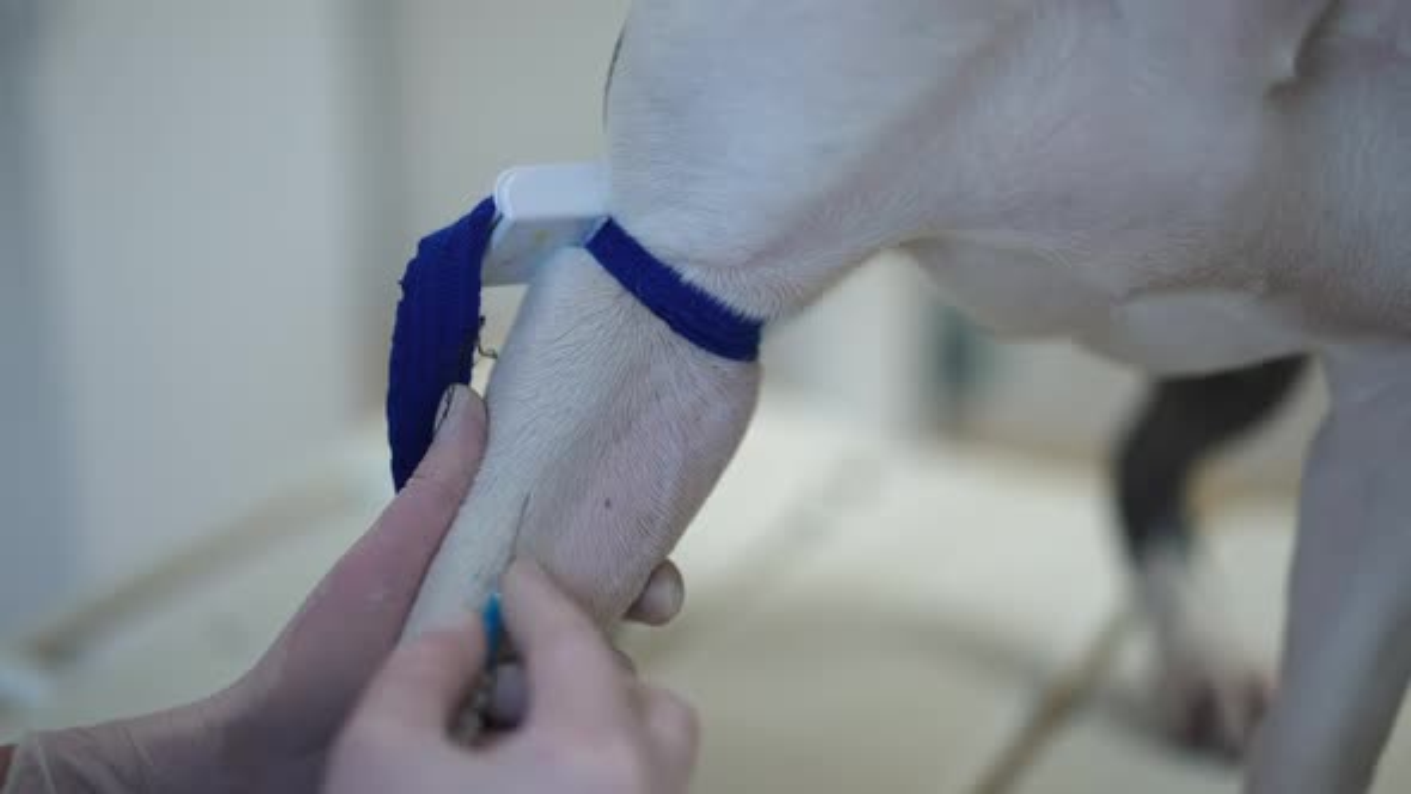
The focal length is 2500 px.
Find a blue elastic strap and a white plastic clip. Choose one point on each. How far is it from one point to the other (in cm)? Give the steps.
Blue elastic strap: at (455, 319), depth ≈ 56.2 cm
White plastic clip: at (544, 216), depth ≈ 56.6 cm
Difference in the image plane ≈ 3.1 cm
Depth difference = 56.6 - 56.2 = 0.4 cm
Straight-line distance = √(difference in the image plane² + depth difference²) = √(3.1² + 0.4²) = 3.1 cm
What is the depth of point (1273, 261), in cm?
58.9
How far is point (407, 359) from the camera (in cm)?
56.9
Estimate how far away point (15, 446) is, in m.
0.817
